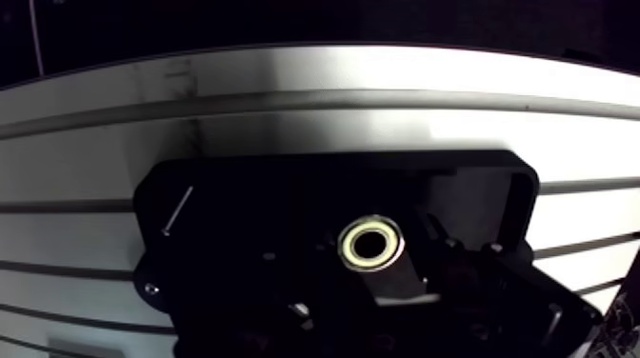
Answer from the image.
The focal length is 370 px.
Which is closest to the camera between point (x=446, y=24) and the black holder at (x=238, y=219)? Reply in plain English.
=> Point (x=446, y=24) sits closer.
Is the separation between point (x=76, y=246) and the camera under 10 inches?
=> Yes.
Who's closer to the camera, point (x=554, y=195) or point (x=31, y=83)? Reply in plain English.
=> Closer: point (x=31, y=83)
How far away from the viewer does point (x=163, y=319) sit? Measure in inches. Reply in plain English.
=> Point (x=163, y=319) sits about 8.6 inches away.
